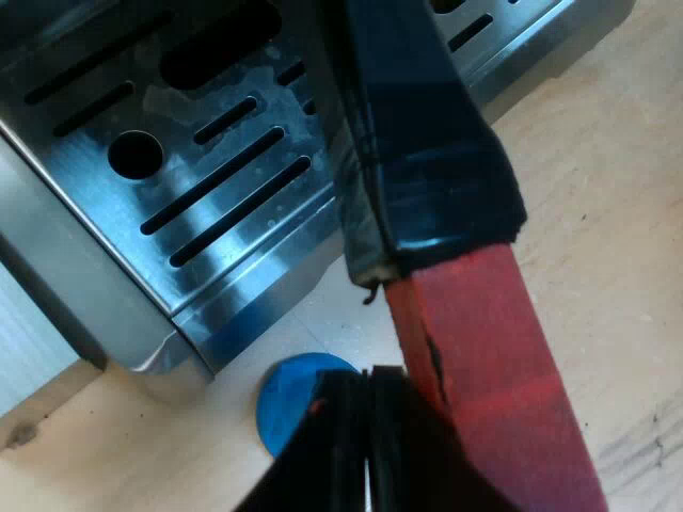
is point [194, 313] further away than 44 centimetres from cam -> no
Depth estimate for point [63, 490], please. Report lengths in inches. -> 10.1 inches
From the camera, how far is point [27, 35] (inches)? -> 9.2 inches
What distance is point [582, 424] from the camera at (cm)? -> 30.9 centimetres
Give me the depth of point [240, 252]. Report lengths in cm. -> 23.7 centimetres
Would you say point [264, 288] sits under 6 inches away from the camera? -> no
